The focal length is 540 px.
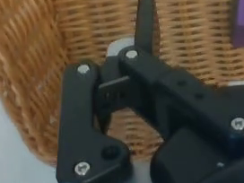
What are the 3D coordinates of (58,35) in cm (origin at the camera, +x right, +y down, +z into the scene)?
(-4.3, -3.8, 37.7)

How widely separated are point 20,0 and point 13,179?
187 mm

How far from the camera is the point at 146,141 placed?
0.379 metres

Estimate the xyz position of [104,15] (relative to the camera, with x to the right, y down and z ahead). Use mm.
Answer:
(-12, -51, 366)

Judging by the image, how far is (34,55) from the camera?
14.07 inches

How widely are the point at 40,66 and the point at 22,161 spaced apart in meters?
0.125

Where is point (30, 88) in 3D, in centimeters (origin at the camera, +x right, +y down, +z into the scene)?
(-5.9, -0.2, 35.9)

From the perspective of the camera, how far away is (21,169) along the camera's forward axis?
1.534ft

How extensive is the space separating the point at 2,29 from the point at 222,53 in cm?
14.4

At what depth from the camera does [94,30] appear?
1.223 feet

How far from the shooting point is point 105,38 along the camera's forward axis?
0.374 m

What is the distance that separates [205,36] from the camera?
0.363m

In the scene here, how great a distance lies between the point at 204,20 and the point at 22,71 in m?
0.121

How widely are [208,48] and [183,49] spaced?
17mm

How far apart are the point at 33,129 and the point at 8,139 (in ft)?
0.314

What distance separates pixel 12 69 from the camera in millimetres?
342

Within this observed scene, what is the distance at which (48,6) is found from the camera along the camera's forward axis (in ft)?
1.194

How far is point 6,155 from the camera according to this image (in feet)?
1.515
